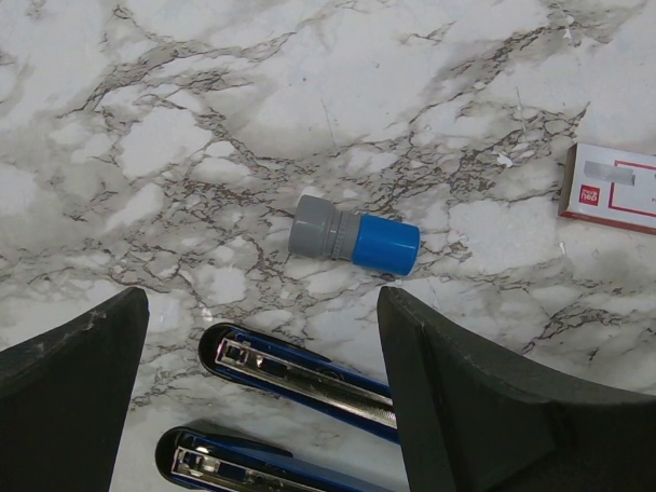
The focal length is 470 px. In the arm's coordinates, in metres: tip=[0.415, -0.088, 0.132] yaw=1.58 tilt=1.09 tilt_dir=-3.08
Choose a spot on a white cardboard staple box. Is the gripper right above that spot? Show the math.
White cardboard staple box: at (630, 190)
Where the gripper would land: (293, 315)
Offset right in the image ≈ 0.180 m
Offset up in the image ≈ 0.061 m
Image right, in the arm's axes = (cos(yaw), sin(yaw)) = (cos(1.58), sin(1.58)) = (-0.009, 1.000)
Image up, in the arm's axes = (-sin(yaw), cos(yaw)) = (-1.000, -0.009)
Move = offset right * image right + offset up * image up = 0.180 * (-0.009, 1.000) + 0.061 * (-1.000, -0.009) = (-0.063, 0.179) m
New position = tip + move = (0.415, -0.088) + (-0.063, 0.179) = (0.352, 0.091) m
Distance to move = sqrt((-0.063)^2 + 0.179^2) = 0.190 m
Lined up (within 0.02 m)? 0.190 >= 0.02, so no
